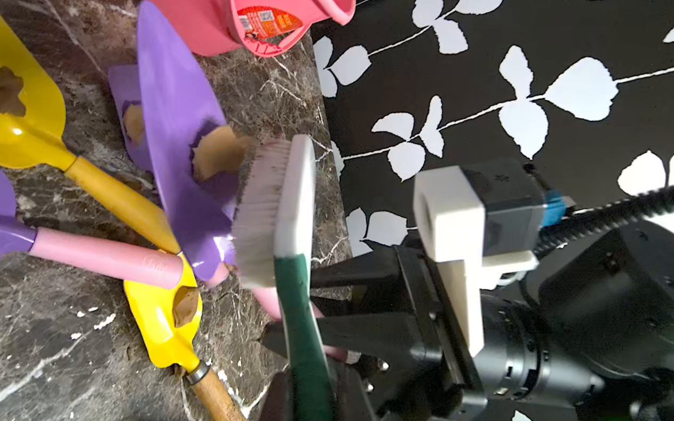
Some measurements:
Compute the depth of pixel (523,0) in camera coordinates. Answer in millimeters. roughly 698 millimeters
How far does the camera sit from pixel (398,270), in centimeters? roughly 22.1 centimeters
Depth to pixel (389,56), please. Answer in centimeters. roughly 79.6 centimeters
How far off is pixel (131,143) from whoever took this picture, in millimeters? roughly 288 millimeters
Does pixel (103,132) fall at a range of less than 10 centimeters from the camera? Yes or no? no
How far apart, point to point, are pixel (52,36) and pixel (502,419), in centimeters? roughly 89.7 centimeters
